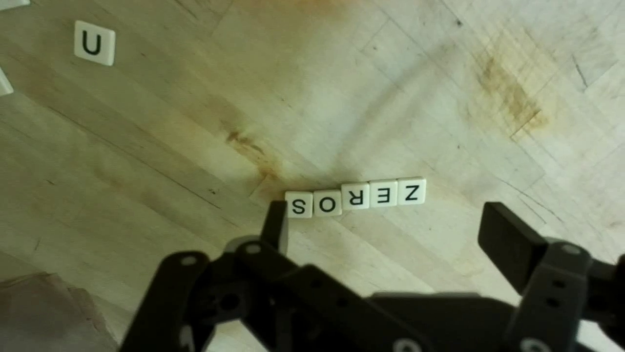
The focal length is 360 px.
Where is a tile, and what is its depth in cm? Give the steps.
Position in the image: (94, 38)
Opposite edges: (89, 60), (99, 26)
Span in the image = sqrt((99 - 89)^2 + (60 - 26)^2) = 35 px
Physical span: about 1.9 cm
Distance = focal length * physical span / span in the image = 360 * 1.9 / 35 = 19.5 cm
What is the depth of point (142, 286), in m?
0.270
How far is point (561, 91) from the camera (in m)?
0.216
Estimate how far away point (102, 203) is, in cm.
23.7
